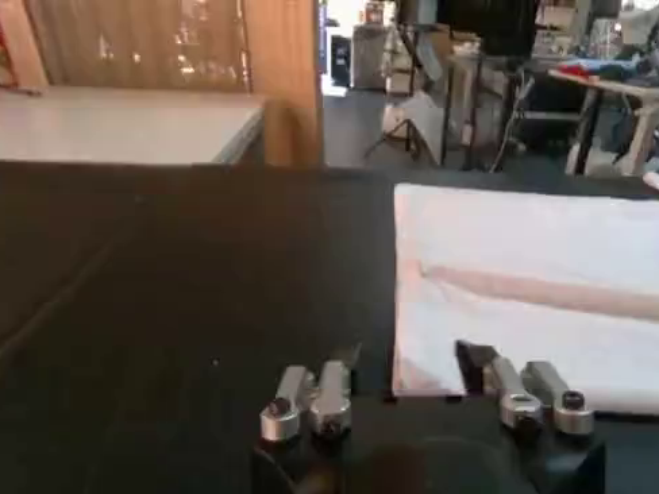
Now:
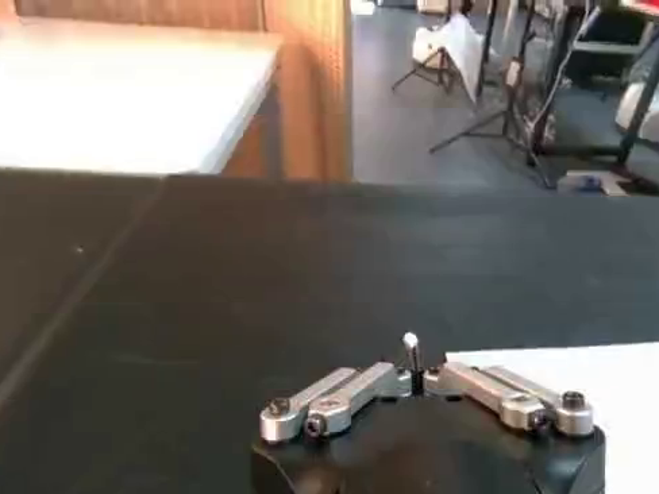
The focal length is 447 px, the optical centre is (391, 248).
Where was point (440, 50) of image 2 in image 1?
[406, 121]
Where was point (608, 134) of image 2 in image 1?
hidden
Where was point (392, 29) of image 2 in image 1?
[363, 108]
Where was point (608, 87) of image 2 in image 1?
[557, 150]
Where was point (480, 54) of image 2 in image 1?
[441, 123]
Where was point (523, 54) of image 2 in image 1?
[474, 118]
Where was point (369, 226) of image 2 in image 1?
[327, 185]
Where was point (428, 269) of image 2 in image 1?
[366, 203]
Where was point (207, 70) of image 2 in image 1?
[206, 113]
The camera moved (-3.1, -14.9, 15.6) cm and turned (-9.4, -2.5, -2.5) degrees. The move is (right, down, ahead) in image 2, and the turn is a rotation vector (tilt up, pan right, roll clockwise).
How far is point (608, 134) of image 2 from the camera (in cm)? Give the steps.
Same point in image 1: hidden, so can't triangulate
Depth by eye ≈ 276.3 cm
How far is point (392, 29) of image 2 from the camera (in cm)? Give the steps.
Same point in image 1: (363, 108)
Lens distortion: small
With the camera's turn undone = (363, 108) rotated by (9.4, 2.5, 2.5) degrees = (390, 22)
Shift in y = 22 - 29 = -7 px, too small to triangulate
Depth by eye ≈ 466.6 cm
